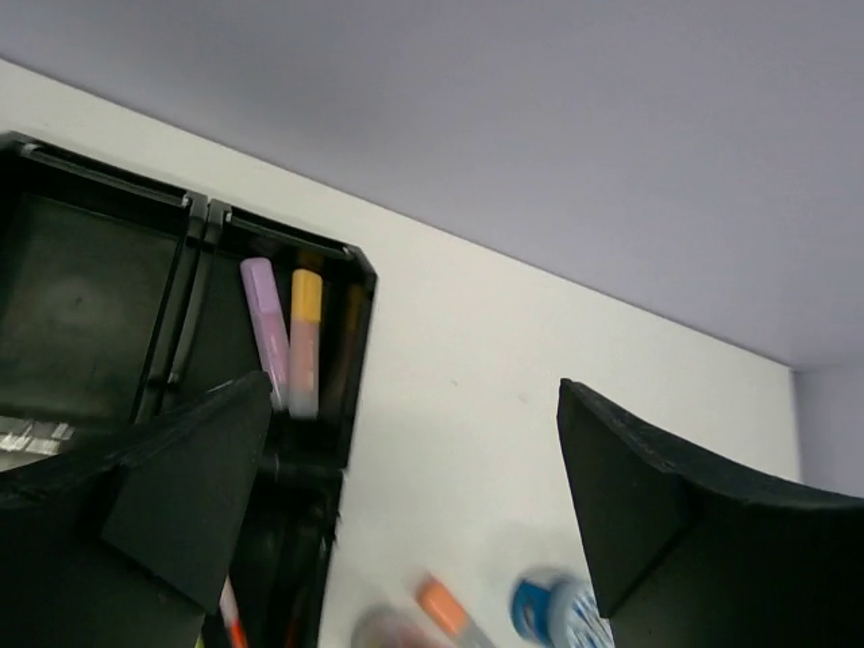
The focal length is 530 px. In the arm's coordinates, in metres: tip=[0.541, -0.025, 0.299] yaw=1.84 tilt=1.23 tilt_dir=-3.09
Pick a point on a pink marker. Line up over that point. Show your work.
Pink marker: at (259, 282)
Going straight down, the gripper lands at: (221, 445)
Offset right in the image ≈ 0.011 m
Offset up in the image ≈ 0.120 m
Image right, in the arm's axes = (cos(yaw), sin(yaw)) = (cos(1.84), sin(1.84)) = (-0.266, 0.964)
Image up, in the arm's axes = (-sin(yaw), cos(yaw)) = (-0.964, -0.266)
Move = offset right * image right + offset up * image up = 0.011 * (-0.266, 0.964) + 0.120 * (-0.964, -0.266) = (-0.119, -0.021) m
Target = tip + move = (0.541, -0.025) + (-0.119, -0.021) = (0.422, -0.046) m
Length of the move = sqrt((-0.119)^2 + (-0.021)^2) = 0.121 m
Lined up to begin with (within 0.02 m)? 0.121 >= 0.02, so no
